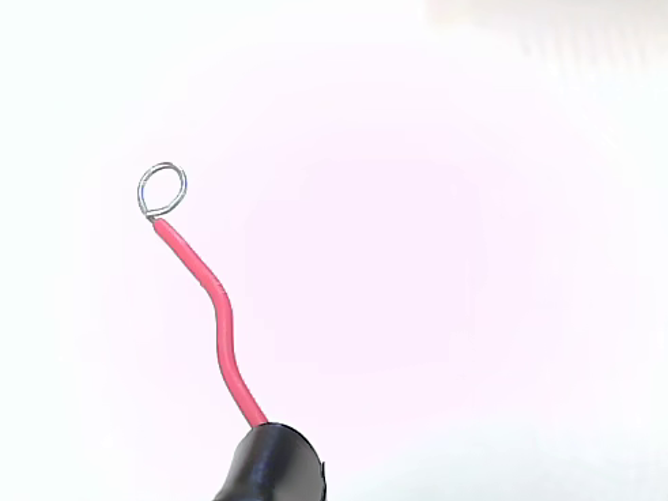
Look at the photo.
Looking at pixel [61, 100] and pixel [174, 444], the one further back is pixel [61, 100].
The image puts pixel [79, 134] at a depth of 29.6 cm.
Straight-line distance, pixel [61, 100] to pixel [174, 444]: 12.8 cm.
